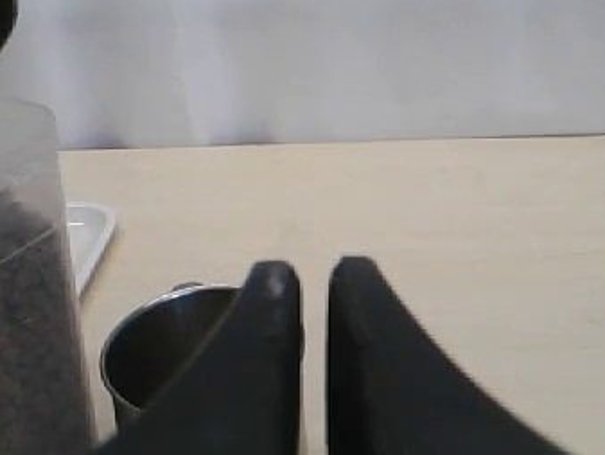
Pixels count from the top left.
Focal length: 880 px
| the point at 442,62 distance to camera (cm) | 69 |
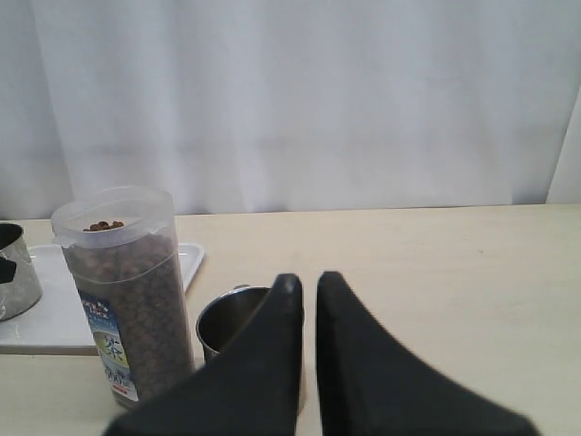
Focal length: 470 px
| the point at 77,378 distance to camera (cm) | 43 |
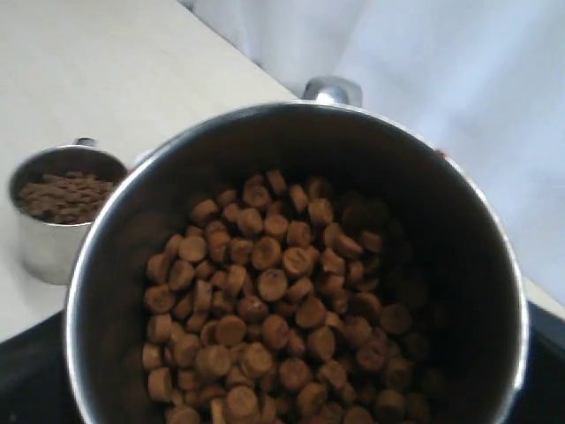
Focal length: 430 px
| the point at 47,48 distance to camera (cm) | 60 |
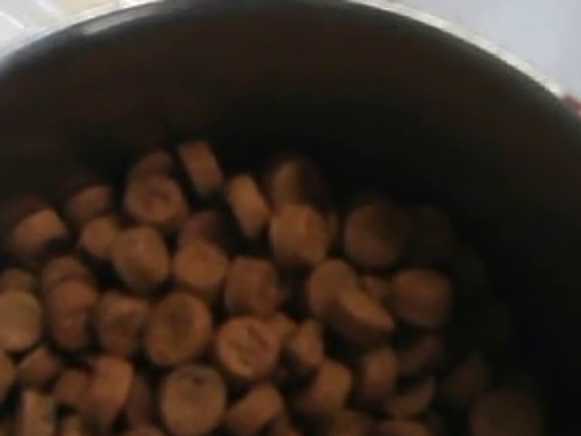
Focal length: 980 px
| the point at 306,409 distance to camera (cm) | 10 |
